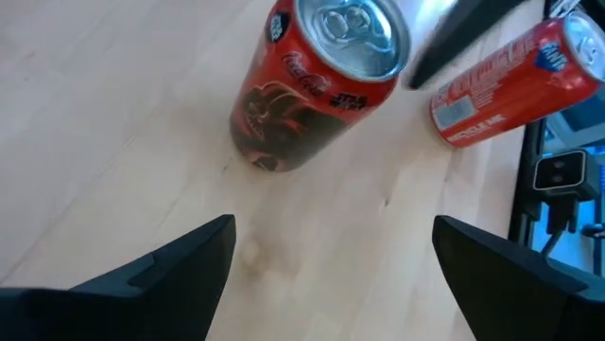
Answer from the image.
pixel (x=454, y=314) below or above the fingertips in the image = below
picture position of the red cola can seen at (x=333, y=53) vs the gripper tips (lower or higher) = higher
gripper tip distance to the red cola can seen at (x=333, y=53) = 6.5 centimeters
